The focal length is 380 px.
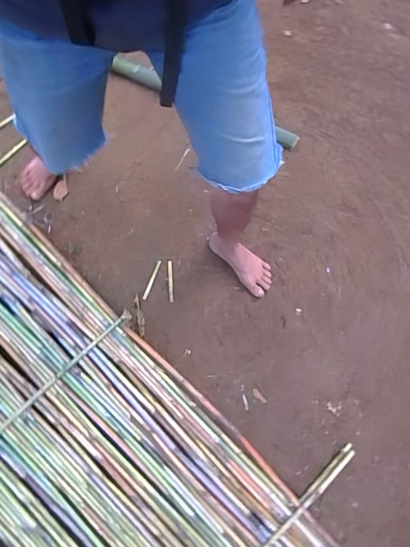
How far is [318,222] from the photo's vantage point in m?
1.22

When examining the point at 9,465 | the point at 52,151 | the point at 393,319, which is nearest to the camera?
the point at 52,151

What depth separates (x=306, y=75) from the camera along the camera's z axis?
132.3 cm

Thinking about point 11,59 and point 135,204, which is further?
point 135,204

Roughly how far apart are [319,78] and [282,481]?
1.28 metres

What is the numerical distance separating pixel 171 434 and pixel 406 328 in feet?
2.49

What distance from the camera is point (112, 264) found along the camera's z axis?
1182 mm

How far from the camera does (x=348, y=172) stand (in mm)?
1257

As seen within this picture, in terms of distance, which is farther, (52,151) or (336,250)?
(336,250)

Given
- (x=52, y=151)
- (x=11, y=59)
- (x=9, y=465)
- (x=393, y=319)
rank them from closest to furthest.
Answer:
(x=11, y=59)
(x=52, y=151)
(x=9, y=465)
(x=393, y=319)

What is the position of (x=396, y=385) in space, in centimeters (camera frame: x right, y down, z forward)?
(55.8, 32.6, 110.8)

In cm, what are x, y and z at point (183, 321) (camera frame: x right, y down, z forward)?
(-6.4, 14.2, 112.7)

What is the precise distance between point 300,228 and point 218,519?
0.85 m

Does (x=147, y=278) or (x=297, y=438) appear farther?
(x=147, y=278)

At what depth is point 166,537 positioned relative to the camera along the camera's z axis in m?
0.96

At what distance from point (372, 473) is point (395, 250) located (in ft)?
2.14

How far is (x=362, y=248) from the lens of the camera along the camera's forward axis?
1.19 metres

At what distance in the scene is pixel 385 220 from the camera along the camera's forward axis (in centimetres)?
121.2

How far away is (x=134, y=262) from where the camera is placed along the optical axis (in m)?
1.18

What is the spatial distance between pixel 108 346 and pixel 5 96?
0.96 metres

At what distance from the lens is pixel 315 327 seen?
115.1 centimetres

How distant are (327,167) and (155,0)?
938 millimetres

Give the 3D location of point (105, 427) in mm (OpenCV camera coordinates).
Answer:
(-262, 405, 1004)
